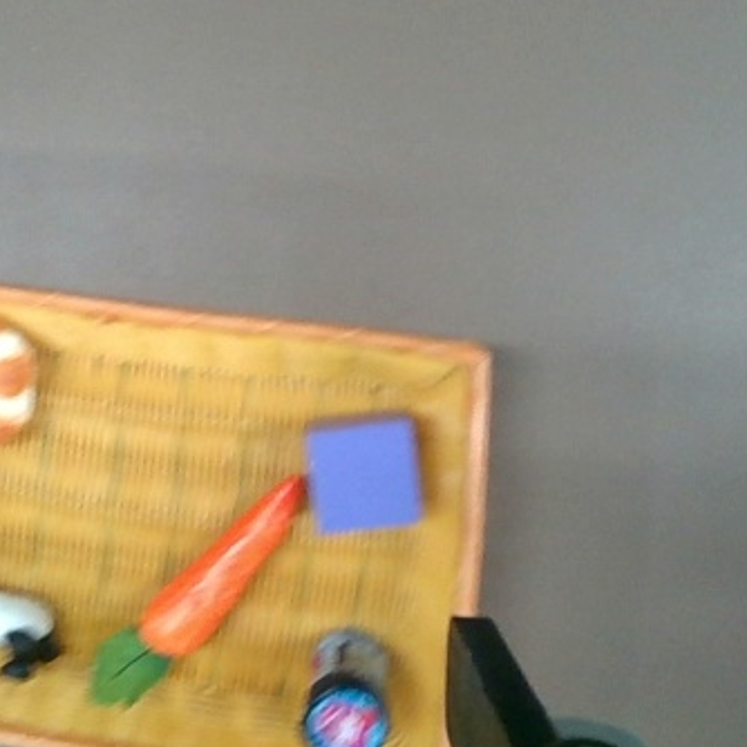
Operator: If this photo were flipped upside down, would the purple cube at (x=365, y=486) appear below the small bottle at (x=345, y=716)?
A. yes B. no
Robot: A
Operator: To make space for a caption beside the purple cube at (x=365, y=486), away from the toy carrot, should the image be padded on the left or right edge?
A. right B. left
Robot: A
Operator: If you convert top-origin pixel y to y-up coordinates using y' = height - y, which has the smaller y', the toy carrot or the purple cube at (x=365, y=486)?
A. the toy carrot B. the purple cube
Robot: A
Operator: Exchanging the toy carrot with the purple cube at (x=365, y=486), does the purple cube at (x=365, y=486) travel toward the image's right or left side?
A. right B. left
Robot: B
